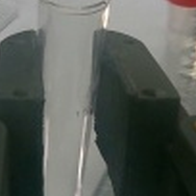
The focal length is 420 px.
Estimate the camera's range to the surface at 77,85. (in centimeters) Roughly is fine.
9 centimeters.
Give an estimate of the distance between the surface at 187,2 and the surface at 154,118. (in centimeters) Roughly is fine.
11 centimeters.
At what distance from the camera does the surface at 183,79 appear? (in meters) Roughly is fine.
0.21 meters.
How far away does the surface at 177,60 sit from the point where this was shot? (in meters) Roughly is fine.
0.20 meters.
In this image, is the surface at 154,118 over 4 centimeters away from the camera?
Yes.
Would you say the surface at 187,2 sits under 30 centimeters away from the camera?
Yes.
